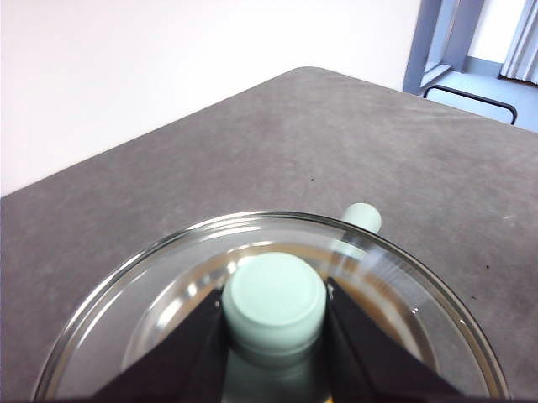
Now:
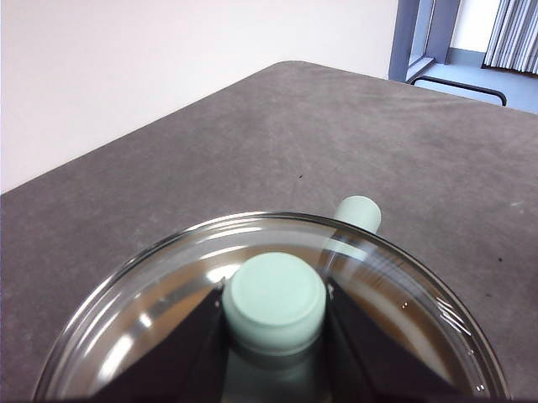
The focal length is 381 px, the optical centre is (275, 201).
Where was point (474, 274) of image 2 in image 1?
[462, 278]
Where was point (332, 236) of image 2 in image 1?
[337, 235]
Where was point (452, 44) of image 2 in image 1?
[470, 53]
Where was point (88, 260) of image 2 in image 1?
[120, 243]
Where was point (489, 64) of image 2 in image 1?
[506, 75]
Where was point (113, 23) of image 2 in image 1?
[150, 28]
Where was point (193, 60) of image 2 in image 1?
[219, 63]
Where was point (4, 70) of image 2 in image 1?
[52, 67]
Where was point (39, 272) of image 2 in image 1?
[77, 250]
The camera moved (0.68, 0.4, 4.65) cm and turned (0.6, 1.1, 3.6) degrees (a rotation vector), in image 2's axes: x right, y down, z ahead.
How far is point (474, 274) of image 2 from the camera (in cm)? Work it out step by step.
In image 1: (462, 278)
Lens distortion: small
Without the rotation = (462, 278) rotated by (-0.6, -1.1, -3.6) degrees = (458, 270)
Disparity in x = 458 - 474 = -16 px
Pixels from centre = 458 - 275 = 183 px
Depth = (focal length * move right - pixels from centre * move ahead) / disparity = (381 * 0.68 - 183 * 4.65) / (-16) = (259.08 - 850.95) / (-16) = -591.87 / (-16) = 37.0 cm
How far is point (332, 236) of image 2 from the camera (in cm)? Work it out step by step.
In image 1: (337, 235)
Lens distortion: small
Without the rotation = (337, 235) rotated by (-0.6, -1.1, -3.6) degrees = (332, 235)
Disparity in y = 235 - 236 = -1 px, too small to triangulate
Depth: about 16.8 cm
